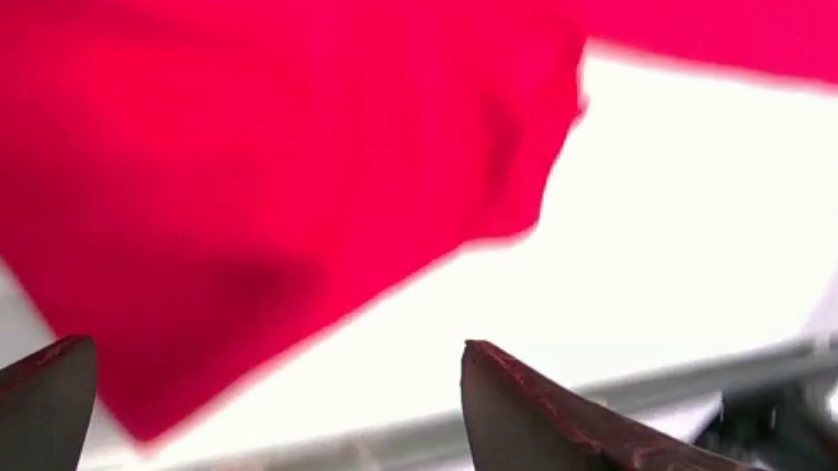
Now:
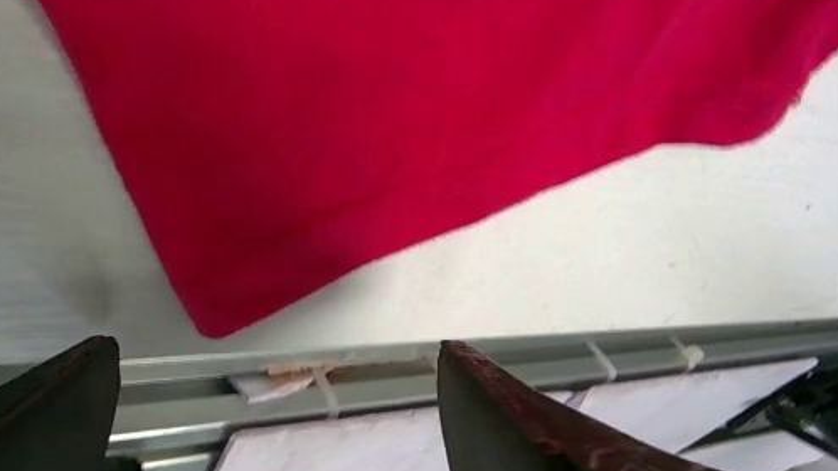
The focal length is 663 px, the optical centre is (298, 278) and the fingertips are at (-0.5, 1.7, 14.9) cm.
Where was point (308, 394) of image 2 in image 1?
out of view
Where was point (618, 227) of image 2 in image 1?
[461, 318]
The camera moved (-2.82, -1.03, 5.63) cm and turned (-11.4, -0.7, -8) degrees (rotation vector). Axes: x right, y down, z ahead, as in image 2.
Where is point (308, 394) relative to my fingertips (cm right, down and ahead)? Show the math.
In image 1: out of view, so can't triangulate
Depth by eye ≈ 21.0 cm
Right of the camera = (x - centre x) · depth / focal length = (308 - 298) · 21.0 / 663 = 0.3 cm
Down from the camera = (y - centre y) · depth / focal length = (394 - 278) · 21.0 / 663 = 3.7 cm
From the fingertips = (right, down, depth) - fingertips = (0.3, 3.7, 21.0) - (-0.5, 1.7, 14.9) = (0.8, 2.0, 6.1) cm
Is that point where the fingertips would close? no
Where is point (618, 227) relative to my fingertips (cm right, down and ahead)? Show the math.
In image 1: (461, 318)
Lens distortion: small
Corrected for the turn = (461, 318) rotated by (11.4, 0.7, 8) degrees = (472, 209)
Shift in x = 472 - 618 = -146 px
Pixels from centre = 472 - 298 = 174 px
Depth = (focal length · move right - pixels from centre · move ahead) / shift = (663 · (-2.82) - 174 · 5.63) / (-146) = (-1869.66 - 979.62) / (-146) = -2849.28 / (-146) = 19.5 cm
Right of the camera = (x - centre x) · depth / focal length = (618 - 298) · 19.5 / 663 = 9.4 cm
Down from the camera = (y - centre y) · depth / focal length = (227 - 278) · 19.5 / 663 = -1.5 cm
From the fingertips = (right, down, depth) - fingertips = (9.4, -1.5, 19.5) - (-0.5, 1.7, 14.9) = (9.9, -3.2, 4.6) cm
Is that point where the fingertips would close? no
